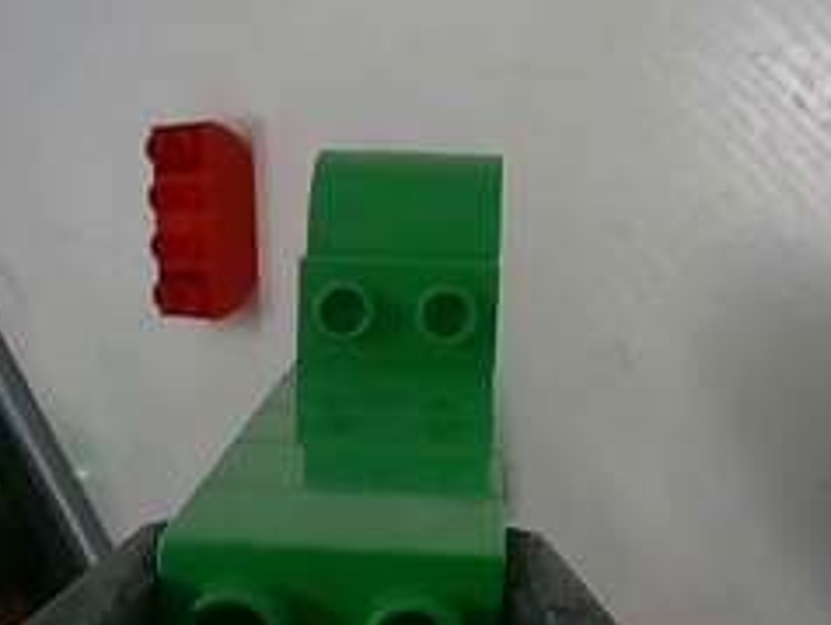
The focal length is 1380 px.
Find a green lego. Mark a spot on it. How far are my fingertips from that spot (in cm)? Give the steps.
Where the fingertips would meet: pixel (341, 551), depth ≈ 14.9 cm
Green lego: pixel (336, 553), depth ≈ 13.5 cm
Ahead = object depth − fingertip depth = 13.5 − 14.9 = -1.4 cm
Right of the fingertips ≈ 0.0 cm
Down from the fingertips ≈ -0.2 cm
Total distance = √(ahead² + right² + down²) = √((-1.4)² + 0.0² + (-0.2)²) = 1.4 cm
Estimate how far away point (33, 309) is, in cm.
56.9
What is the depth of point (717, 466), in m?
0.323
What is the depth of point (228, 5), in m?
0.443
